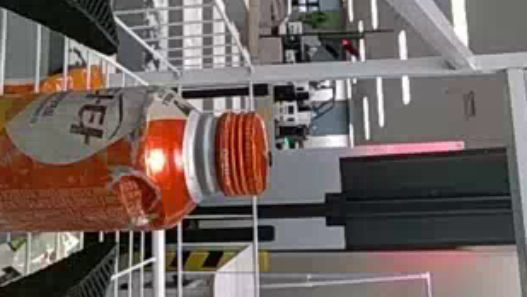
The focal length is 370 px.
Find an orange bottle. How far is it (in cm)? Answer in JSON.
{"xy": [103, 161], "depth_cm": 13.7}
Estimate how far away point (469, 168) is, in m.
1.228
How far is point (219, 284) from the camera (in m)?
1.014
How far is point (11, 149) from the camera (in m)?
0.141
